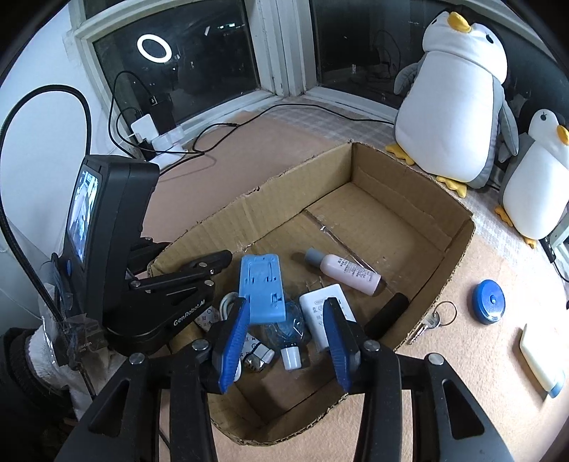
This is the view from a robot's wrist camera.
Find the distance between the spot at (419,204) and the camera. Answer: Roughly 20.1 centimeters.
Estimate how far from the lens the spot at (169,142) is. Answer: Roughly 34.3 centimeters.
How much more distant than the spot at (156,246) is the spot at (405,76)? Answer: Roughly 5.1 centimeters.
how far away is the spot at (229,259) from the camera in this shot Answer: Roughly 21.4 centimeters.
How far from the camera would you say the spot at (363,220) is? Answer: Roughly 23.1 centimeters.
